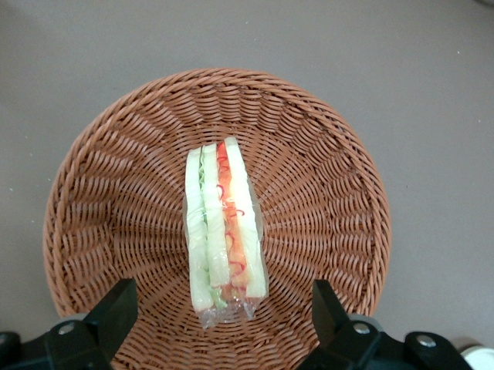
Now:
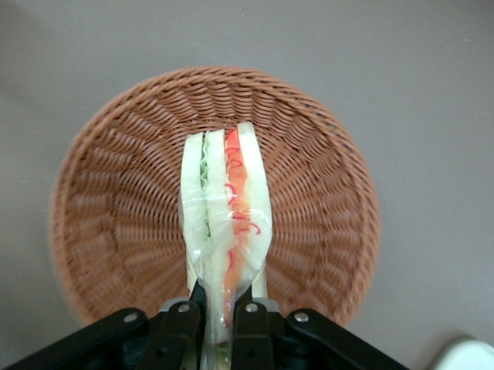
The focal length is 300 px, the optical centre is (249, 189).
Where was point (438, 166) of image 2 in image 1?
[438, 172]
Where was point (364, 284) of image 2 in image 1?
[377, 288]
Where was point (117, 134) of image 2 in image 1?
[120, 137]
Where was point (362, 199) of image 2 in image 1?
[373, 201]
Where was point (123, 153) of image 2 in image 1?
[125, 158]
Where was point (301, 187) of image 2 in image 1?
[307, 193]
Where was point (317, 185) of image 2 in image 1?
[324, 190]
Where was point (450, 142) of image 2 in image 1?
[448, 148]
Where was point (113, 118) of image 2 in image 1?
[118, 119]
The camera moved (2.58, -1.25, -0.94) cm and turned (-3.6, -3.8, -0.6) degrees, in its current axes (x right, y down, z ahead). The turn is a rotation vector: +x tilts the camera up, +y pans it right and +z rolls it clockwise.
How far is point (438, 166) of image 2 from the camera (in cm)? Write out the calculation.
In image 1: (438, 172)
Lens distortion: small
With the camera's turn undone = (438, 172) rotated by (3.6, 3.8, 0.6) degrees = (468, 154)
Disparity in x = 468 - 438 = 30 px
Pixels from centre = 468 - 249 = 219 px
Depth = (focal length * move right - pixels from centre * move ahead) / disparity = (300 * 2.58 - 219 * (-0.94)) / 30 = (774 - (-205.86)) / 30 = 979.86 / 30 = 32.7 cm
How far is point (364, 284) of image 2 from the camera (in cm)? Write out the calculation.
In image 1: (377, 288)
Lens distortion: small
With the camera's turn undone = (377, 288) rotated by (3.6, 3.8, 0.6) degrees = (398, 272)
Disparity in x = 398 - 364 = 34 px
Pixels from centre = 398 - 249 = 149 px
Depth = (focal length * move right - pixels from centre * move ahead) / disparity = (300 * 2.58 - 149 * (-0.94)) / 34 = (774 - (-140.06)) / 34 = 914.06 / 34 = 26.9 cm
